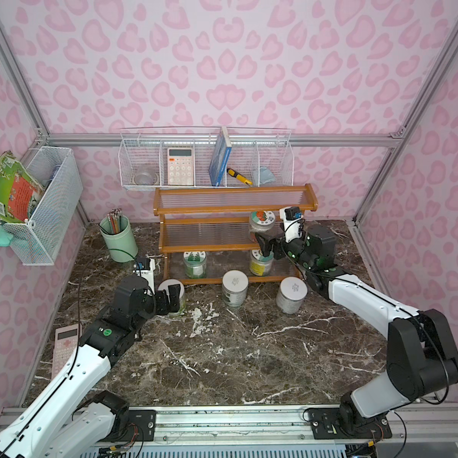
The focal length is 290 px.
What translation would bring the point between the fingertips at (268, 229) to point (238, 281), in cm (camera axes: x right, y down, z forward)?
-8.7, 16.3, 5.0
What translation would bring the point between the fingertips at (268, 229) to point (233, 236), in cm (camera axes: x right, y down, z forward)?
-8.2, 1.2, 25.6
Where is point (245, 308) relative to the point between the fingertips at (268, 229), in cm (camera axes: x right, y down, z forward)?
-5.7, 26.1, 9.8
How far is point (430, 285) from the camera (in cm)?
89.6
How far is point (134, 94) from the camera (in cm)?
88.8
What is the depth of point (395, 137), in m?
0.955
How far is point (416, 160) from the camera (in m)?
0.947
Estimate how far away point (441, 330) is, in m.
0.461
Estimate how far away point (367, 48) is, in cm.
79.1
